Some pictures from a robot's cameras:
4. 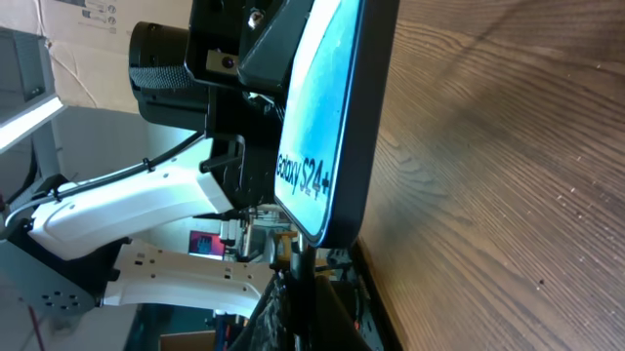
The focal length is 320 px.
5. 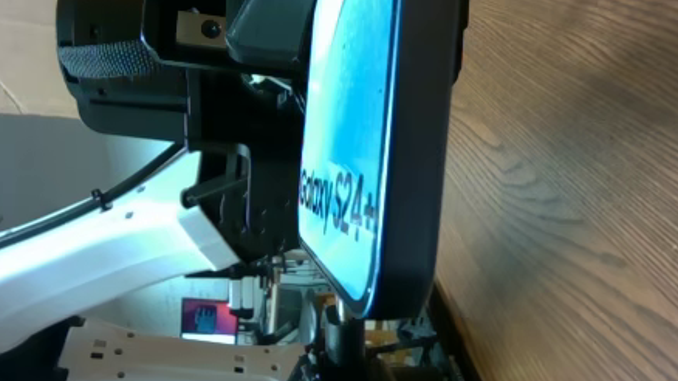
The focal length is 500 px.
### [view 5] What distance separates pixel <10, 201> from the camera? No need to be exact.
about 347 cm

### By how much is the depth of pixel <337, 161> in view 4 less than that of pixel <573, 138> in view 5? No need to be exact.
29 cm

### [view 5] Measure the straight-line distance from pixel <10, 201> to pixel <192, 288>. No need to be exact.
about 162 cm

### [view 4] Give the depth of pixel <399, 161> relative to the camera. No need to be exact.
about 45 cm

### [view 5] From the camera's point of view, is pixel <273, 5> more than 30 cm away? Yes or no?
no

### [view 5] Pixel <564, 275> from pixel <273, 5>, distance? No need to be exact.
about 31 cm

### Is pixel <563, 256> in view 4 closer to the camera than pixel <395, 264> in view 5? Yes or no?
no

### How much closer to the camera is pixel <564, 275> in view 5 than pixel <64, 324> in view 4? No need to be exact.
304 cm

